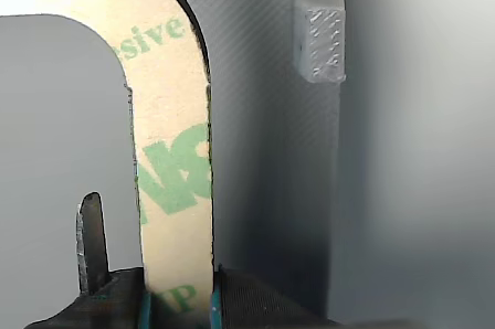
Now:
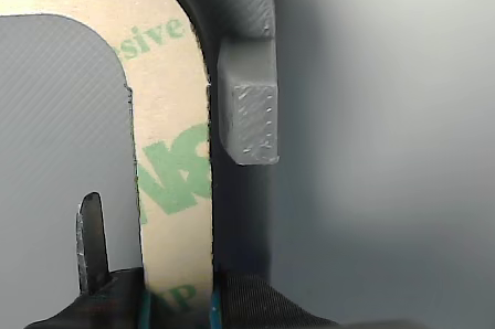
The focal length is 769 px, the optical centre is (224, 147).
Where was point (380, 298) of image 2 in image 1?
[433, 258]
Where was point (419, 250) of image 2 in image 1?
[470, 210]
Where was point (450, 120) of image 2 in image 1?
out of view
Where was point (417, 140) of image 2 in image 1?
[468, 102]
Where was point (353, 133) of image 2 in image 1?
[410, 93]
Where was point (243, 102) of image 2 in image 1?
[315, 23]
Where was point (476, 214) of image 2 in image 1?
out of view
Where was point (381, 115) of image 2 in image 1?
[436, 77]
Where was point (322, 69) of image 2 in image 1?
[382, 31]
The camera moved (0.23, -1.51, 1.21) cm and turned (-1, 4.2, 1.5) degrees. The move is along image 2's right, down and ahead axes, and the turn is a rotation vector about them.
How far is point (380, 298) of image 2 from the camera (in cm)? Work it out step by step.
Match in image 1: (433, 258)
Lens distortion: too large to triangulate
Depth ≈ 20.6 cm
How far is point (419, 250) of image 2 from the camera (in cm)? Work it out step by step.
Match in image 1: (470, 210)
Lens distortion: too large to triangulate
Depth ≈ 19.8 cm
